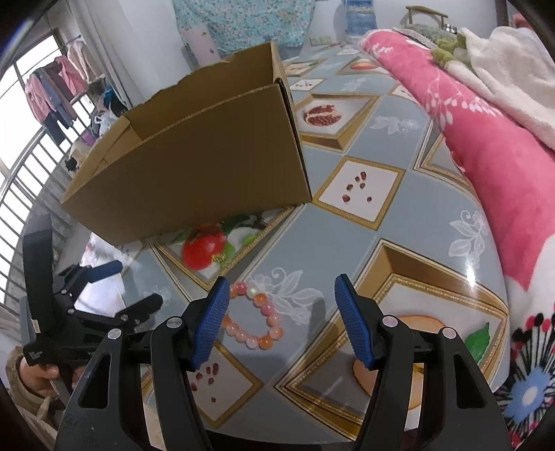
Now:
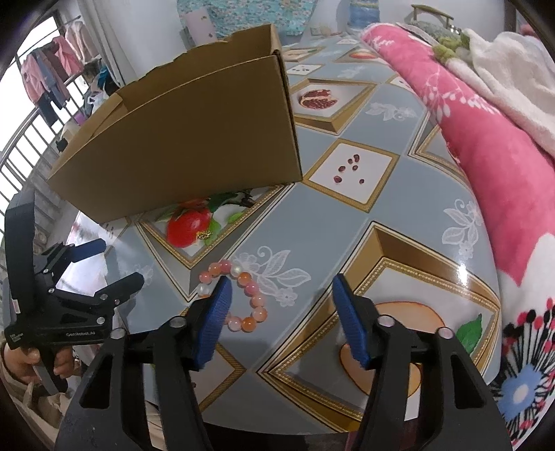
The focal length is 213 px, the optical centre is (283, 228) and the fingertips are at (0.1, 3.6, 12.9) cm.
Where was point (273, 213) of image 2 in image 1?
[285, 235]
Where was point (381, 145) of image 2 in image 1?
[387, 160]
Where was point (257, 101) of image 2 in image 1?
[265, 130]
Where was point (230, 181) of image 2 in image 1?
[241, 204]
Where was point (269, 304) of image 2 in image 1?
[284, 322]
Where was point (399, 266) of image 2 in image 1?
[407, 281]
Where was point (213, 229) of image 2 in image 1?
[228, 252]
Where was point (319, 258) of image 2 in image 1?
[330, 276]
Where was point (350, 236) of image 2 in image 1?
[360, 254]
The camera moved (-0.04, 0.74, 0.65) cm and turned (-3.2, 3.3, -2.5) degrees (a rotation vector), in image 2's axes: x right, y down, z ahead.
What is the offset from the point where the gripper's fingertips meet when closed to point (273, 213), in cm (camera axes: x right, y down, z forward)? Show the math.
In image 1: (285, 235)
Lens distortion: small
Without the rotation = (285, 235) rotated by (3.2, -3.3, 2.5) degrees = (273, 223)
Disparity in y = 223 - 213 = 10 px
Pixels from centre = 223 - 228 = -5 px
Depth = (focal length * move down - pixels from centre * move ahead) / disparity = (213 * 0.74 - (-5) * 0.65) / 10 = (157.62 - (-3.25)) / 10 = 160.87 / 10 = 16.1 cm
Right of the camera = (x - centre x) * depth / focal length = (273 - 283) * 16.1 / 213 = -0.8 cm
Down from the camera = (y - centre y) * depth / focal length = (213 - 228) * 16.1 / 213 = -1.1 cm
From the fingertips = (right, down, depth) - fingertips = (-0.8, -1.1, 16.1) - (0.1, 3.6, 12.9) = (-0.9, -4.7, 3.2) cm
Would closing now pinch that exact spot? no
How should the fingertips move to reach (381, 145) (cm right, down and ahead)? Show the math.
In image 1: (387, 160)
Lens distortion: too large to triangulate
Estimated depth: about 17.3 cm
Right of the camera: about 9.1 cm
Down from the camera: about -7.7 cm
From the fingertips = (right, down, depth) - fingertips = (9.1, -7.7, 17.3) - (0.1, 3.6, 12.9) = (9.0, -11.3, 4.4) cm
Would closing now pinch that exact spot? no
